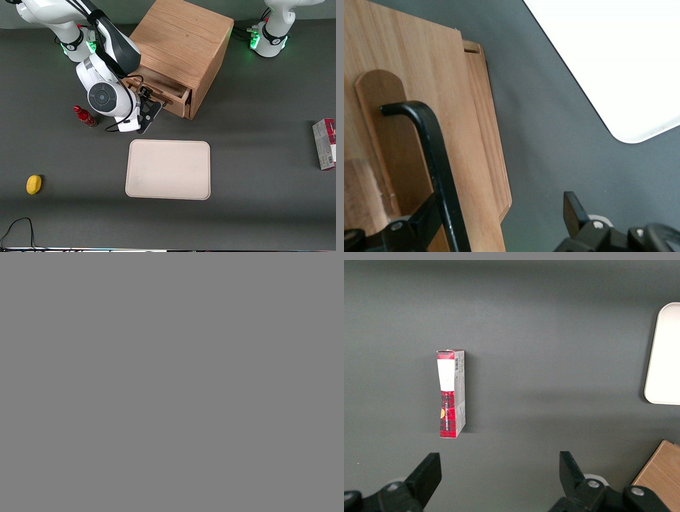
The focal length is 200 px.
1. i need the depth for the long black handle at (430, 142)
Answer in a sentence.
The depth is 115 mm.
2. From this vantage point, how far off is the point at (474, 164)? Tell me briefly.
Looks like 223 mm.
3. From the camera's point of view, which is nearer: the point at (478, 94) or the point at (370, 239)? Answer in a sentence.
The nearer one is the point at (370, 239).
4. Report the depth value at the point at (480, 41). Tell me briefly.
387 mm from the camera.
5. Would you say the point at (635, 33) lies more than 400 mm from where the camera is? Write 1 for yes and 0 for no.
0
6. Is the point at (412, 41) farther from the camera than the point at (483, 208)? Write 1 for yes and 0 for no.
0
